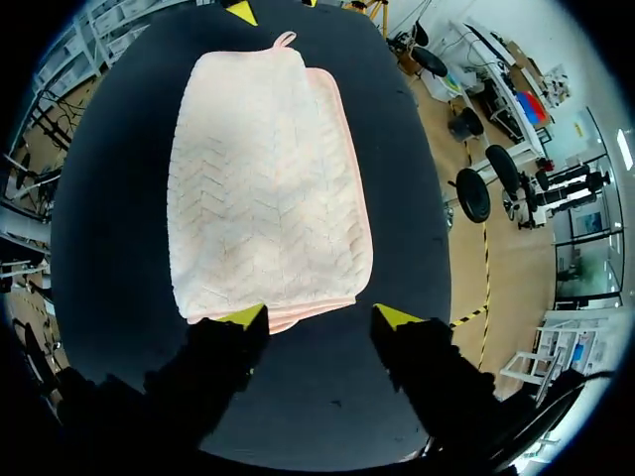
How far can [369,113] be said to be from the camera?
275 millimetres

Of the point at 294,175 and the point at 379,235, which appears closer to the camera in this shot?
the point at 294,175

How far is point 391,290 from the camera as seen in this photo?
0.247 m

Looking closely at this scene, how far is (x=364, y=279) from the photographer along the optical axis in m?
0.230

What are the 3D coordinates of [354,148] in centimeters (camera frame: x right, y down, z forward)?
(4.3, -11.6, 26.0)

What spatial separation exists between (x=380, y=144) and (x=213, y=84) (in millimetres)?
243

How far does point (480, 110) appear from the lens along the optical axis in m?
1.635

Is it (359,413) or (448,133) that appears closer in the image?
(359,413)

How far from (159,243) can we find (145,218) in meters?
0.040

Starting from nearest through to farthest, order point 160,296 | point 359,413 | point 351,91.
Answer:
point 160,296
point 359,413
point 351,91

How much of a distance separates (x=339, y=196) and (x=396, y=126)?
0.168 m

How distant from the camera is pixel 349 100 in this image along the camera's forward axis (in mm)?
271

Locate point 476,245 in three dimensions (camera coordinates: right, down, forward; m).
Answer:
(1.185, 0.078, 1.286)

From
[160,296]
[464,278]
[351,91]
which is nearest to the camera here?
[160,296]

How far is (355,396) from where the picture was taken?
0.713ft

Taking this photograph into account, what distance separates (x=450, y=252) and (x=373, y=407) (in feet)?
4.153

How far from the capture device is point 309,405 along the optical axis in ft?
0.662

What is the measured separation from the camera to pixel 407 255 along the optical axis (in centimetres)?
25.9

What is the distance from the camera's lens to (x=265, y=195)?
0.198 m

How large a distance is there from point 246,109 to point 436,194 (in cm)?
28.9

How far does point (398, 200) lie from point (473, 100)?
2.724m

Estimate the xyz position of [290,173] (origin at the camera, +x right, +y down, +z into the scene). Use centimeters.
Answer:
(-3.4, -6.5, 21.1)

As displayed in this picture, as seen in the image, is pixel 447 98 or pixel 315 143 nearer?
pixel 315 143
